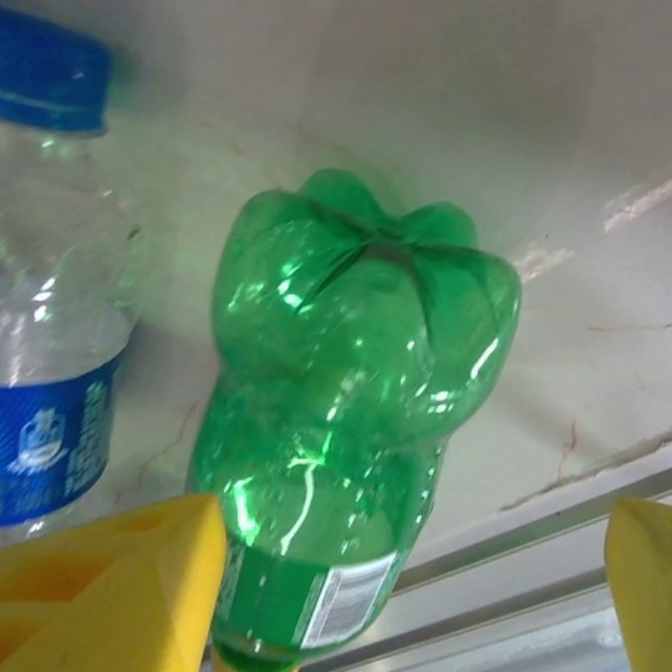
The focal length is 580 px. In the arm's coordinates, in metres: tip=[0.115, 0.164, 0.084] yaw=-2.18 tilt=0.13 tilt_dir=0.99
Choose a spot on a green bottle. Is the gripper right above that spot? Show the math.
Green bottle: pixel (360, 364)
Going straight down, the gripper lands at: (430, 438)
Error right in the picture ≈ -0.013 m
Error up in the picture ≈ 0.017 m
Picture right, in the arm's axes = (cos(yaw), sin(yaw)) = (cos(-2.18), sin(-2.18)) = (-0.572, -0.820)
Picture up, in the arm's axes = (-sin(yaw), cos(yaw)) = (0.820, -0.572)
Move = error right · picture right + error up · picture up = -0.013 · (-0.572, -0.820) + 0.017 · (0.820, -0.572) = (0.021, 0.001) m
Target = tip + move = (0.115, 0.164) + (0.021, 0.001) = (0.136, 0.165) m
Length of the move = √(0.021² + 0.001²) = 0.021 m
Lined up (within 0.02 m)? 0.021 ≥ 0.02, so no
